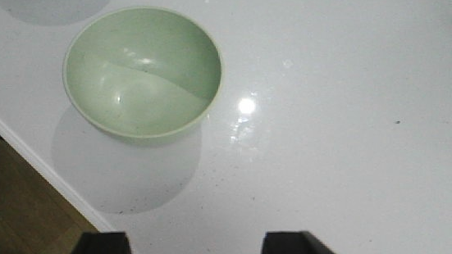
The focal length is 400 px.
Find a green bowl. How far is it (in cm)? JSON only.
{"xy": [143, 65], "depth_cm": 40.5}
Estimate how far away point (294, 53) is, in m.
0.427
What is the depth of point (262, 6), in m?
0.452
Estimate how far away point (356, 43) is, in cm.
43.7
